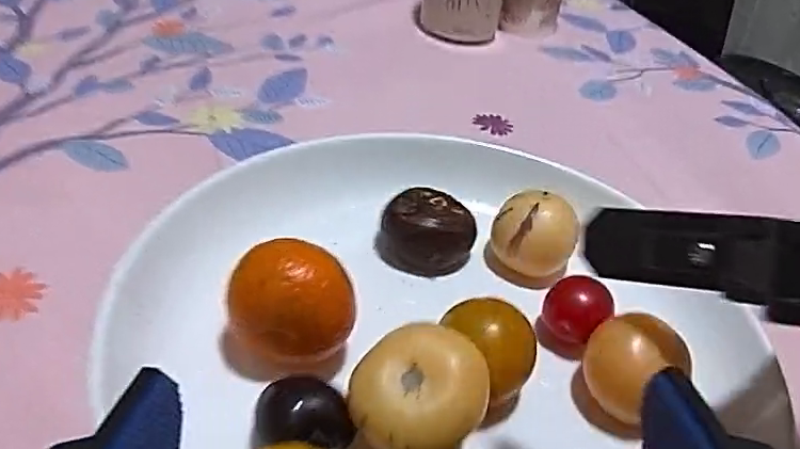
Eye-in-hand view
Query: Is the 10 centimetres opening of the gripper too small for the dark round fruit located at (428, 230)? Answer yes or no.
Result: No
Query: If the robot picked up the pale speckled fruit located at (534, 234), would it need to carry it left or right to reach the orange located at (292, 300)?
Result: left
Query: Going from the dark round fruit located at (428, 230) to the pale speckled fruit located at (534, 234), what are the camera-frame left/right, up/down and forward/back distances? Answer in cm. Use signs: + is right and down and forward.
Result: [4.6, 0.1, -0.1]
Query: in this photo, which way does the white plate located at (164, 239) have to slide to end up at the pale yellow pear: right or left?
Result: right
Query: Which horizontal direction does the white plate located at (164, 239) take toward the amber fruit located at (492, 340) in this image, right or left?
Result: right
